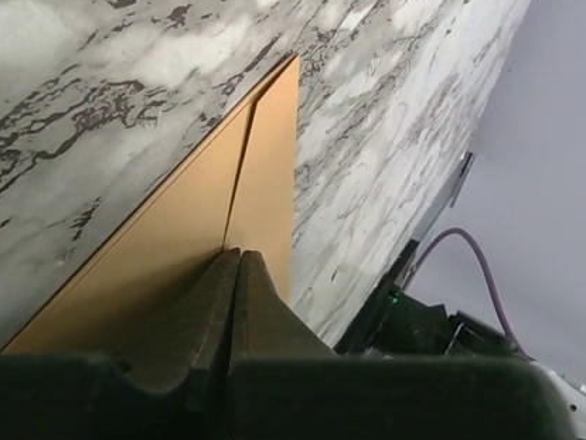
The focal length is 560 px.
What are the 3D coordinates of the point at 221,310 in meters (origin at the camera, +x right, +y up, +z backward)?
(-0.013, -0.016, -0.101)

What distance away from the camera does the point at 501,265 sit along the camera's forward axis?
2.714 ft

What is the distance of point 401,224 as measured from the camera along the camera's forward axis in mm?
466

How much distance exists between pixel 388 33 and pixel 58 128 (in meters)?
0.143

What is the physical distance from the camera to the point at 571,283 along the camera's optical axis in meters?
0.787

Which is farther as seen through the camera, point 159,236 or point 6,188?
point 159,236

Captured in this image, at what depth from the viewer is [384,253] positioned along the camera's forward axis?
1.509 feet

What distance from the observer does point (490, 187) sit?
0.774 meters

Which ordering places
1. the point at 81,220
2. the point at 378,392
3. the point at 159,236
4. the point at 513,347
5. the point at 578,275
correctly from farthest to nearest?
the point at 578,275 → the point at 513,347 → the point at 159,236 → the point at 81,220 → the point at 378,392

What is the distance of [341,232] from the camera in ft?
0.894

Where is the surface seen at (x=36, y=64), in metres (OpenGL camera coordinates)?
(-0.032, 0.019, -0.066)

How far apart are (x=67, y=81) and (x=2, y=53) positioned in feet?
0.037

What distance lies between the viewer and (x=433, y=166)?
19.21 inches

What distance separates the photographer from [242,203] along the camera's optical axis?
143 millimetres

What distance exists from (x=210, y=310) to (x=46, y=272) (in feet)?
0.095

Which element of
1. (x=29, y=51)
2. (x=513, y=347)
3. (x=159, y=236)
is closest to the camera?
(x=29, y=51)

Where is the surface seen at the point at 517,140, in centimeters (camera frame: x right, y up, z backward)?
(28.6, 10.2, -71.9)

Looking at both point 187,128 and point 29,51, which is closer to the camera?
point 29,51

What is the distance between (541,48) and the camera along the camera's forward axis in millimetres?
643

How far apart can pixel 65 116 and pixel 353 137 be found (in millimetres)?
149

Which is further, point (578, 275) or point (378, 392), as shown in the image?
point (578, 275)

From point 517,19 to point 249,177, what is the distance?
0.523 metres
